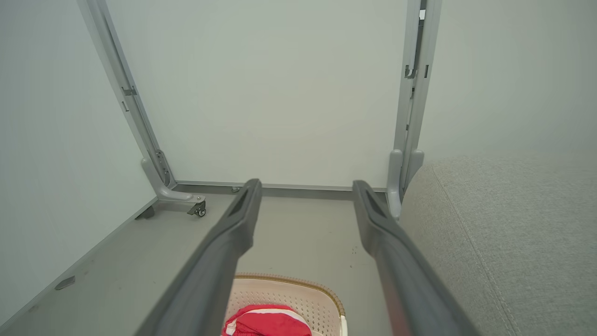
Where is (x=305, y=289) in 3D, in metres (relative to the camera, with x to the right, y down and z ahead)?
(0.018, 0.251, 0.469)

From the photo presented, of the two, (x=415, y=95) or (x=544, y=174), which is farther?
(x=415, y=95)

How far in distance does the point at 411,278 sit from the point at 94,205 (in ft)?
3.08

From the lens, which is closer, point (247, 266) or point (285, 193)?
point (247, 266)

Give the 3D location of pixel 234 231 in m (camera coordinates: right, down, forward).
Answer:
(-0.022, 0.023, 0.082)

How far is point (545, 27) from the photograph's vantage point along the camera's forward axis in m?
0.54

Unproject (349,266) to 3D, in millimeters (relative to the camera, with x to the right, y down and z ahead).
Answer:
(151, 286, 659)

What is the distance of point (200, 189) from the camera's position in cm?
109.4

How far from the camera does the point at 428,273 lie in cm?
6.3

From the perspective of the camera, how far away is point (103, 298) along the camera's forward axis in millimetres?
651

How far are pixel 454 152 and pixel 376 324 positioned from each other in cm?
56.7

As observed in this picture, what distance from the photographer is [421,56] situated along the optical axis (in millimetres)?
634

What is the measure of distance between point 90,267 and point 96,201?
0.817 ft

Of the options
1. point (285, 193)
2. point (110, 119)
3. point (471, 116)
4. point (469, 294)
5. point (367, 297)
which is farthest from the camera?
point (285, 193)

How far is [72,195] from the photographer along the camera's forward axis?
64.6 cm

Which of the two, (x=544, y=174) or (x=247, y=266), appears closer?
(x=544, y=174)

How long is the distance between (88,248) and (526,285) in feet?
3.33

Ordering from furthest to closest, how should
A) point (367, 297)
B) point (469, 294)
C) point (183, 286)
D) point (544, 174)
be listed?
point (367, 297) > point (544, 174) > point (469, 294) > point (183, 286)

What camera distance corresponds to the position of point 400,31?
617mm

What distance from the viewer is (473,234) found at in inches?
12.17

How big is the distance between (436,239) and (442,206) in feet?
0.20

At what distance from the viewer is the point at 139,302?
63.3 centimetres

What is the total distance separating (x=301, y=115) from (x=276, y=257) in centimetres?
47.6
